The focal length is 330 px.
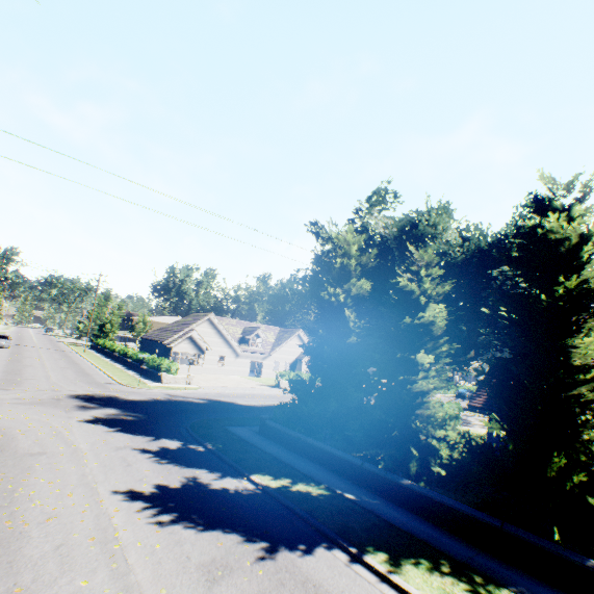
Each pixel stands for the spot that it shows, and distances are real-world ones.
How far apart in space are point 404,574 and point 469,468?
10583mm

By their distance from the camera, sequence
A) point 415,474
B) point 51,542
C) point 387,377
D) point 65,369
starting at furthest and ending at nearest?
point 65,369 → point 387,377 → point 415,474 → point 51,542

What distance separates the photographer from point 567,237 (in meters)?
9.34

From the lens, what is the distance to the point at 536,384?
8843mm

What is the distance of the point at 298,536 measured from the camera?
8.03 m

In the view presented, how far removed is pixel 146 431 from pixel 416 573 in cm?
1226

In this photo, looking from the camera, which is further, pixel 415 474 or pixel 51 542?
pixel 415 474

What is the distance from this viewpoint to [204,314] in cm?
4328

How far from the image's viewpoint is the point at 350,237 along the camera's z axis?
16279 mm

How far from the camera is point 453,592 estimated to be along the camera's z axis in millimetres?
6539

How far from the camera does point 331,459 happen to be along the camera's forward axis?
42.3ft

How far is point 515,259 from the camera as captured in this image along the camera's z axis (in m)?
10.1

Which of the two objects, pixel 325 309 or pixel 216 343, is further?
pixel 216 343

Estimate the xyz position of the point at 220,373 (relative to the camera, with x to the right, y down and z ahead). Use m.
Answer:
(-10.10, 10.25, 43.20)

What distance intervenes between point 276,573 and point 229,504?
3.04m

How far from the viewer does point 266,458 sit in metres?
13.1

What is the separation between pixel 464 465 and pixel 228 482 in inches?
467

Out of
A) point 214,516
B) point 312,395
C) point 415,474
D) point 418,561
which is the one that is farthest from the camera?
point 312,395

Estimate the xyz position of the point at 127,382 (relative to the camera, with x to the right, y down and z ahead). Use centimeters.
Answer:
(-1394, 711, 2703)

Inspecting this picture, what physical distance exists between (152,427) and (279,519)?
30.9 ft

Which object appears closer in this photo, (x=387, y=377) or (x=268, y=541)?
(x=268, y=541)

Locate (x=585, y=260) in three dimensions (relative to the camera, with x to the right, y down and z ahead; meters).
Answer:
(8.21, -1.00, 9.57)

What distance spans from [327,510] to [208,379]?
29864 mm
